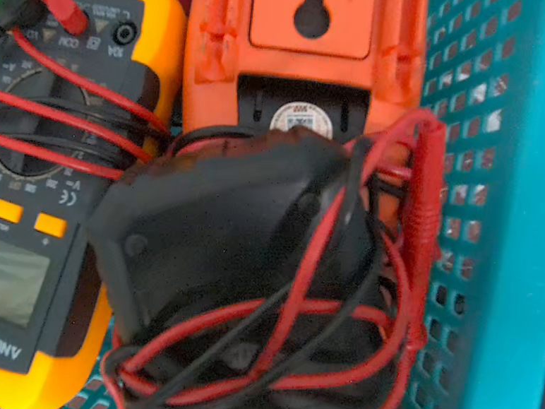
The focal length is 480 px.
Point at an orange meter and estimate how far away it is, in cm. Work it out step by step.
Position in the image: (306, 33)
Opposite edges: (188, 32), (425, 47)
Size in the image = sqrt((425 - 188)^2 + (47 - 32)^2) = 237 px
Actual size ≈ 7.8 cm
Depth = focal length * actual size / size in the image = 480 * 7.8 / 237 = 15.8 cm
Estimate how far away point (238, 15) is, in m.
0.16
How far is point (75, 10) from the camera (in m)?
0.16
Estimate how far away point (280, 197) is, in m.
0.11
